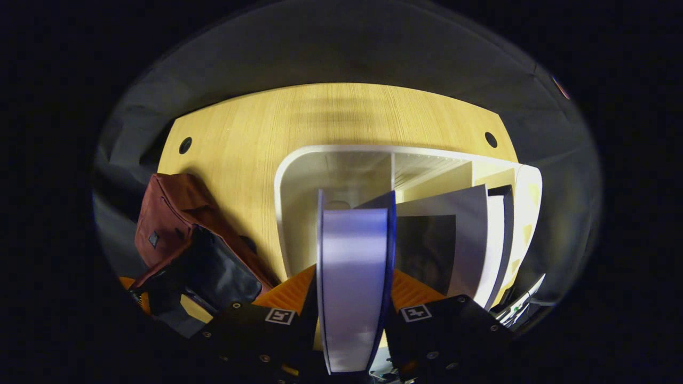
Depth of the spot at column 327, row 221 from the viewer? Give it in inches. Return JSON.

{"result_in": 4.3}

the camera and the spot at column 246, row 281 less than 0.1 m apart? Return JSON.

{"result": false}

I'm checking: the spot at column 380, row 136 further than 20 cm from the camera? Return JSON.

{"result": true}

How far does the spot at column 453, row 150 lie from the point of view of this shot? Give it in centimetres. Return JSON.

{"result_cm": 30.5}

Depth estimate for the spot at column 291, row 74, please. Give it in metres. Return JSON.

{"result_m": 0.257}

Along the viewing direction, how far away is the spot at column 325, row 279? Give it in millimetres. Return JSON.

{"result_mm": 99}

